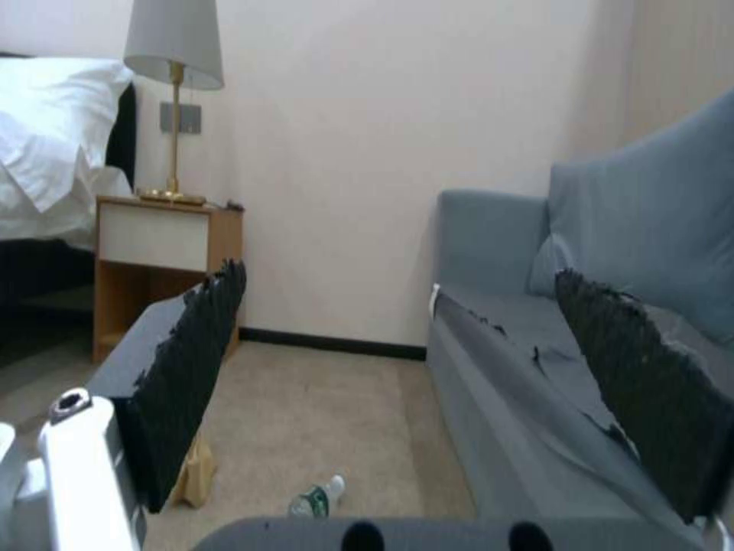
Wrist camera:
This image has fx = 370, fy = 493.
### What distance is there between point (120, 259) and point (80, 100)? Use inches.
around 20.7 inches

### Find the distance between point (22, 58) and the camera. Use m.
around 1.456 meters

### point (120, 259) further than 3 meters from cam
nope

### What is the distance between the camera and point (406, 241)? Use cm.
around 166.4 centimeters

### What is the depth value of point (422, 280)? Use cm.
around 167.6 centimeters

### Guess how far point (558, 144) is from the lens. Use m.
around 1.624 meters

